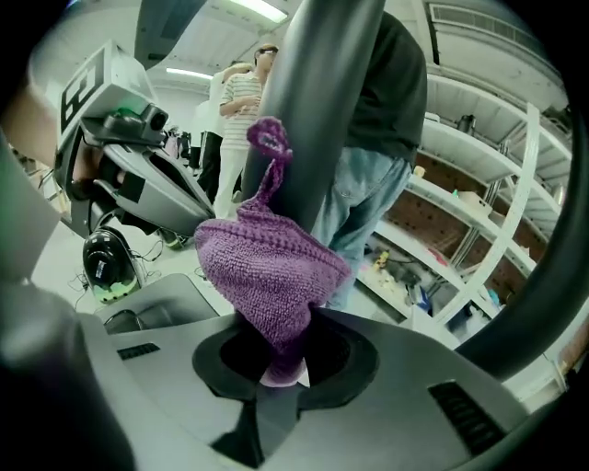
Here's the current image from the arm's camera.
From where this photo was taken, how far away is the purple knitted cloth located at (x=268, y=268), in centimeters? 7.4 cm
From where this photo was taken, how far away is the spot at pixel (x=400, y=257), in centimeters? 130.6 cm
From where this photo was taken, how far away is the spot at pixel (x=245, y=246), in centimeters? 7.6 cm
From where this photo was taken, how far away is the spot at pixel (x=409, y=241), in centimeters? 87.7 cm
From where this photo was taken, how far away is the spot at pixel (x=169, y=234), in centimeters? 84.6 cm
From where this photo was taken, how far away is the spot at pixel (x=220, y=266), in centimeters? 7.2 cm
